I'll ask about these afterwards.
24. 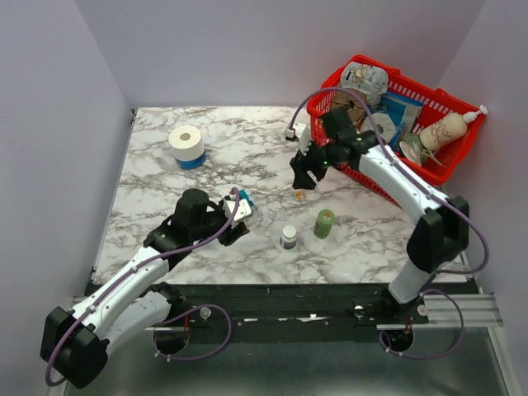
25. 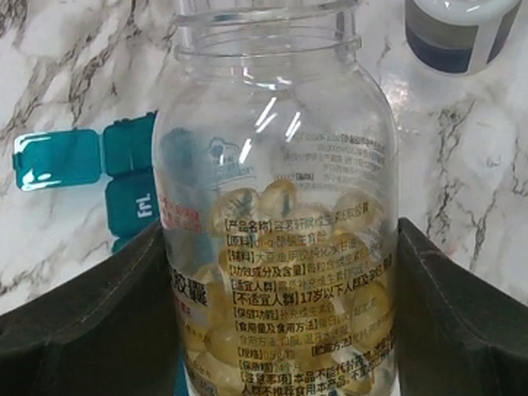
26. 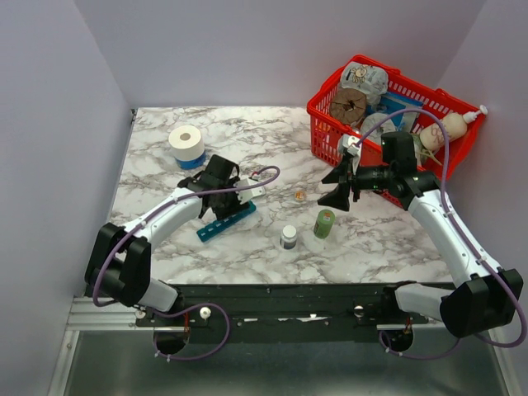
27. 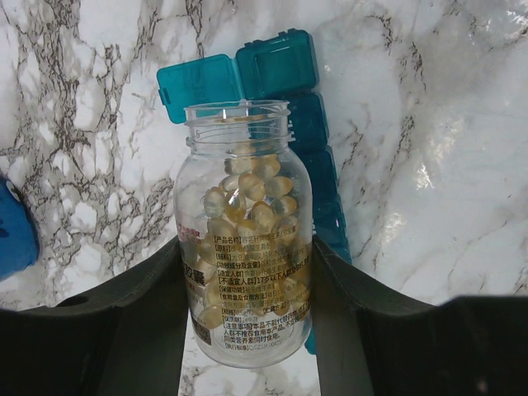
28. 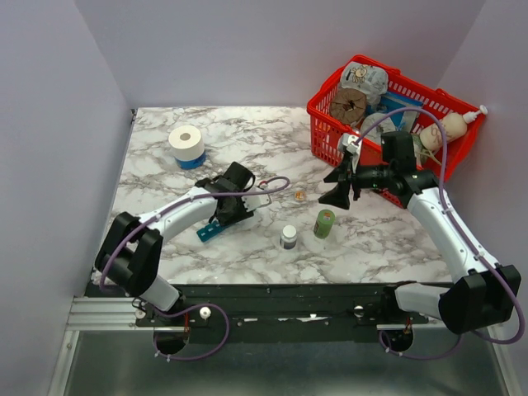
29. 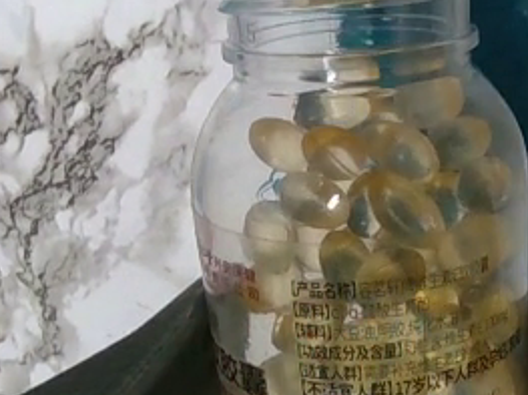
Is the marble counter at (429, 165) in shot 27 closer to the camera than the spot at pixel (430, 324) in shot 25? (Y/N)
N

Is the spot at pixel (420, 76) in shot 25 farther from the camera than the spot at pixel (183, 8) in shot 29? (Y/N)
Y

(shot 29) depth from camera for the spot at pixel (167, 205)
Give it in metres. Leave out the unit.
0.237

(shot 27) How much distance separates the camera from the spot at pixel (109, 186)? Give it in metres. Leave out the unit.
0.245

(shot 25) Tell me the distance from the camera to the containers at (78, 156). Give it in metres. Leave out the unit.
0.289

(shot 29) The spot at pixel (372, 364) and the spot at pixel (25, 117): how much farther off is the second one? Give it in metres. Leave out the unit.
0.139

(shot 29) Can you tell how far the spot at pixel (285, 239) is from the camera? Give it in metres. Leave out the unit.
0.104

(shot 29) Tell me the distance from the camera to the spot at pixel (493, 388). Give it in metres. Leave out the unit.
0.110

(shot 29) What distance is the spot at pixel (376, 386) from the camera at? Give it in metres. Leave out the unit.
0.105

